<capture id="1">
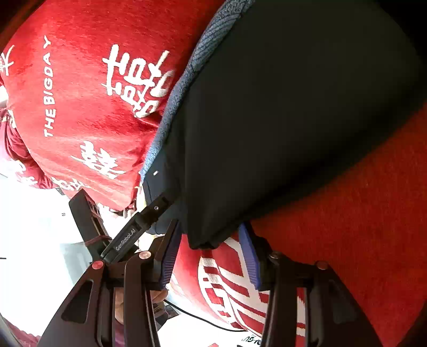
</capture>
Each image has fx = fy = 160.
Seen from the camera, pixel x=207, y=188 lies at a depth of 0.15 m.
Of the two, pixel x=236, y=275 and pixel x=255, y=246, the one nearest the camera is pixel x=255, y=246.
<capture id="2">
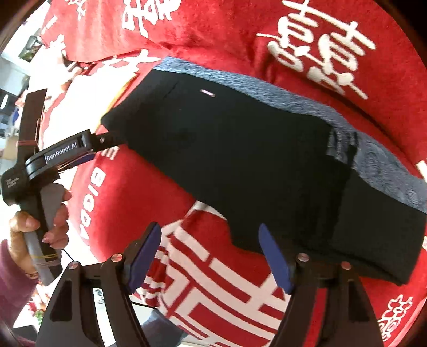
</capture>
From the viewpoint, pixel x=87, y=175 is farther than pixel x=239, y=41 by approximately 0.08 m.
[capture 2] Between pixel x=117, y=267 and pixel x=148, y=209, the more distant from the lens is pixel x=148, y=209.
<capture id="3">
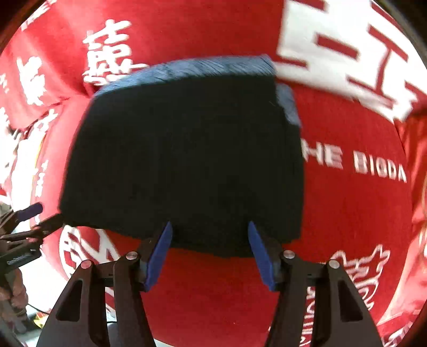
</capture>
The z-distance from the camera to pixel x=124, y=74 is 0.21 m.
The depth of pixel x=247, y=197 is 0.13 m.
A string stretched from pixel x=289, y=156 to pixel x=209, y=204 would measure 0.08 m.
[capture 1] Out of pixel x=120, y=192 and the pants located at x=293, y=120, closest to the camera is the pants located at x=293, y=120.
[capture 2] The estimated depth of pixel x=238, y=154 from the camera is 0.21 m.
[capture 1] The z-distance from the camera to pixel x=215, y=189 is 0.15 m.
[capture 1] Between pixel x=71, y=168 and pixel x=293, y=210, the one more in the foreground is pixel x=293, y=210.
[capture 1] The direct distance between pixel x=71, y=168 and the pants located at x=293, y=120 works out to 0.70 m.
